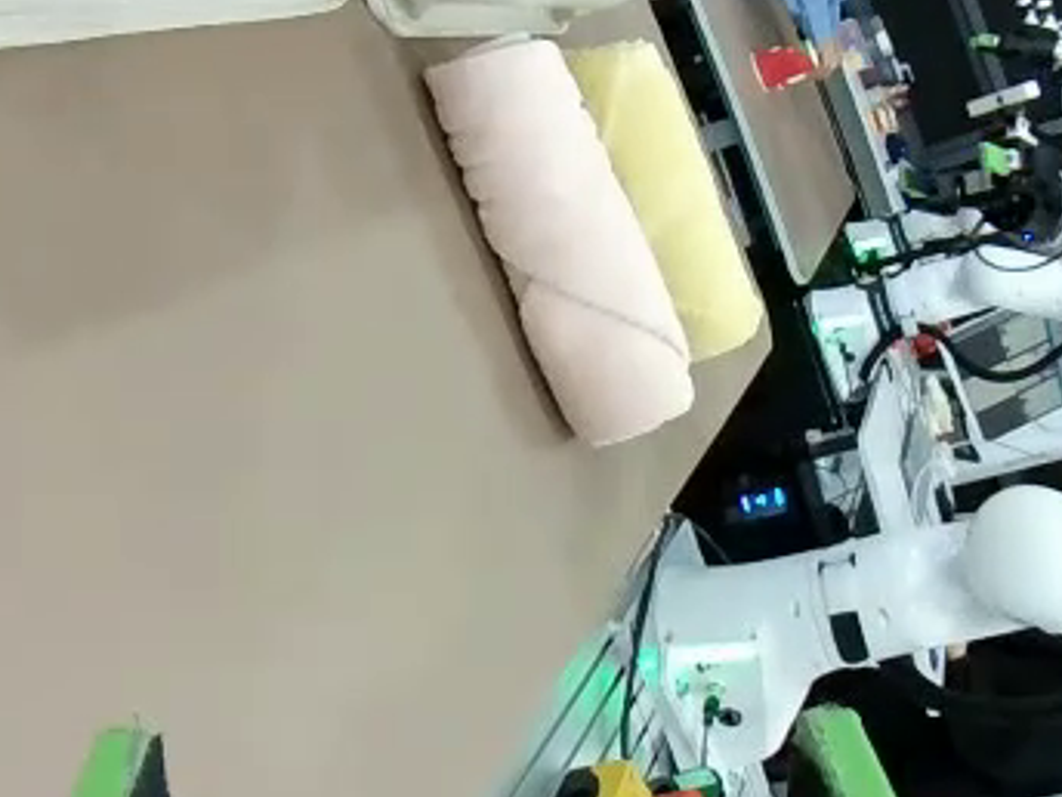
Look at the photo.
Give your best guess for how wide the peach towel near (560, 236) is. In inches, please.
=> 3.0 inches
How long is the peach towel near (560, 236) in inches?
=> 8.4 inches
how far away is the yellow towel near (668, 174) from the peach towel near (560, 236)
In inches, please.
=> 6.8 inches
Which has the larger depth value, the peach towel near (560, 236) or the yellow towel near (668, 174)?
=> the yellow towel
